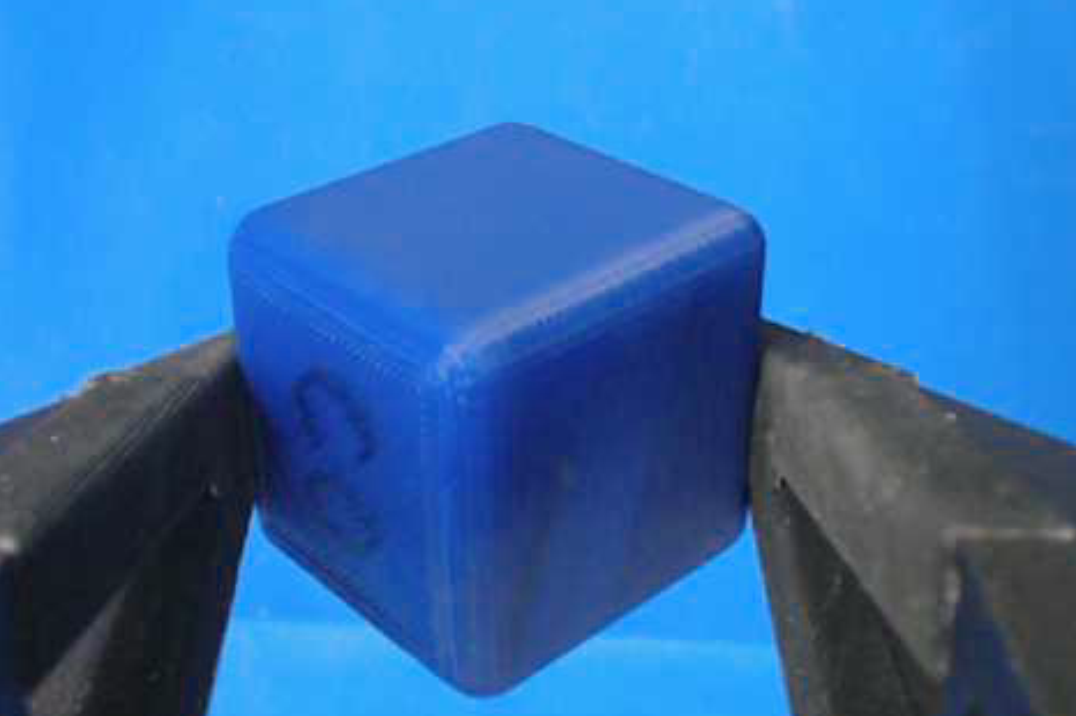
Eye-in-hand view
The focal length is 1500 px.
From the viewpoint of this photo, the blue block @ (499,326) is 0.123 m away.
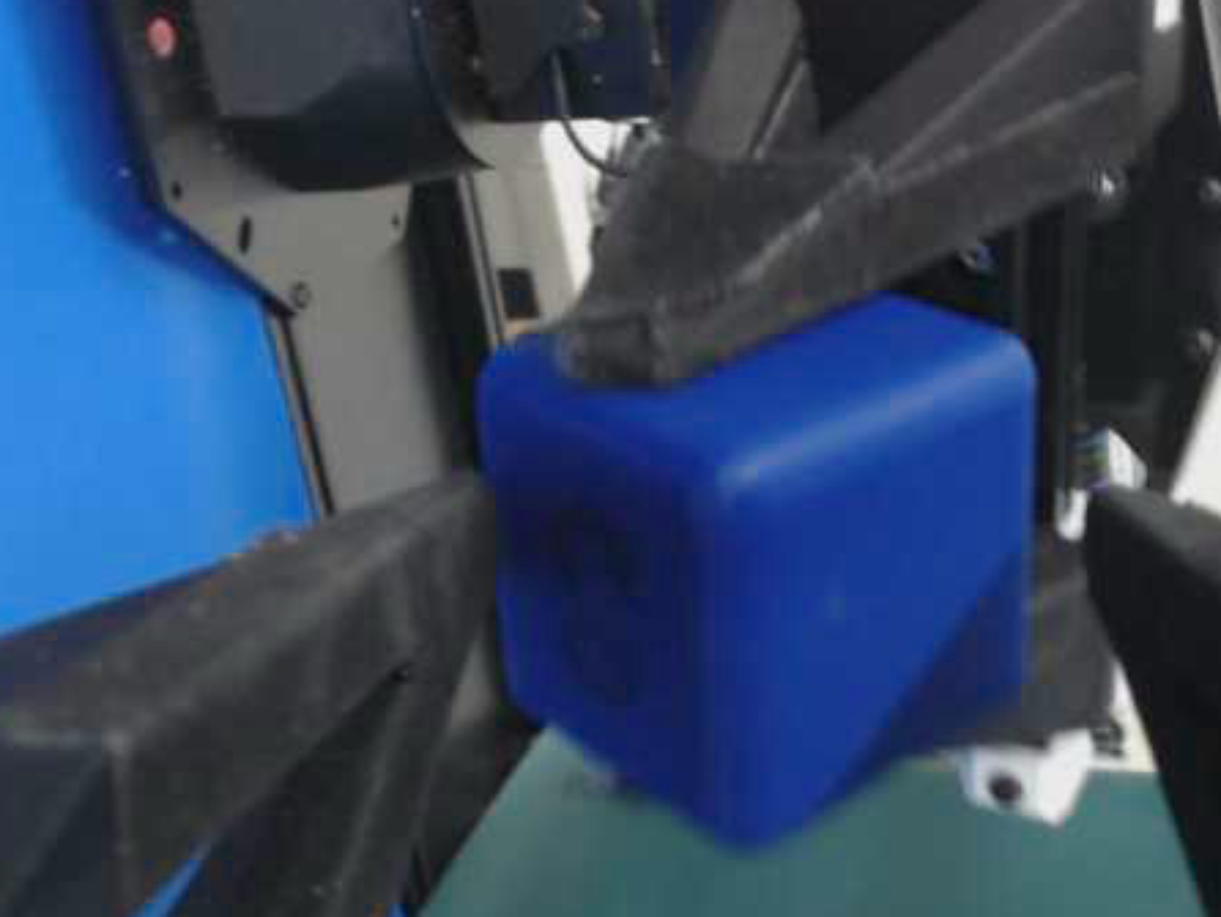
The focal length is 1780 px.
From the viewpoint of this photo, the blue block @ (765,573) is 0.145 m away.
